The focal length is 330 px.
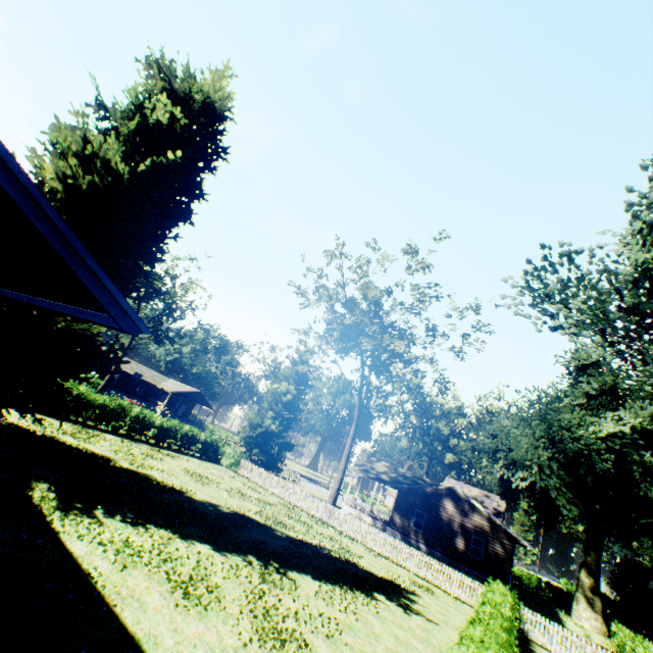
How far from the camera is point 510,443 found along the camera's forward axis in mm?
32531

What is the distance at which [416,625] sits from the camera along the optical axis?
1241 cm

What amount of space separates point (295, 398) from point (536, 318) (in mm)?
29756

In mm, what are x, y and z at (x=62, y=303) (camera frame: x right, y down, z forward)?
(-4181, -364, 5176)

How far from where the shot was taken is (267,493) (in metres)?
27.1

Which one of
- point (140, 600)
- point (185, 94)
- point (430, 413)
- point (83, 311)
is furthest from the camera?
point (430, 413)

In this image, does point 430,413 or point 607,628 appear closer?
point 607,628

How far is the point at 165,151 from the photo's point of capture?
16.0 m

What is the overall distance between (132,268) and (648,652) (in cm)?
3042

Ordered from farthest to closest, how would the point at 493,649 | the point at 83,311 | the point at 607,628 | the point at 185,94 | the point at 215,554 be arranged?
the point at 607,628 → the point at 185,94 → the point at 215,554 → the point at 493,649 → the point at 83,311

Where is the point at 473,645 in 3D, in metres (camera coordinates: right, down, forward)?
(3.23, 6.98, 7.15)

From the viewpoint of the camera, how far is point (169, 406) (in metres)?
58.2

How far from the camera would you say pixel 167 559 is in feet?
29.3

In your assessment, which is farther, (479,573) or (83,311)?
(479,573)

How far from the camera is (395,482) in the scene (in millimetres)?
33562

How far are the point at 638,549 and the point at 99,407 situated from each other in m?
114

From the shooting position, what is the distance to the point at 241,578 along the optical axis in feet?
32.6

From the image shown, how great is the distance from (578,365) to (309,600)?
1374 inches

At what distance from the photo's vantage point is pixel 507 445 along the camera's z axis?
111ft

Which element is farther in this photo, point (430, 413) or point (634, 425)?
point (430, 413)

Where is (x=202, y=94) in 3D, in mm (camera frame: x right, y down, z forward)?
(-6206, -11619, 16344)

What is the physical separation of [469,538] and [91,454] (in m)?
29.2

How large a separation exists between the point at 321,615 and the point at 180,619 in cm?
484
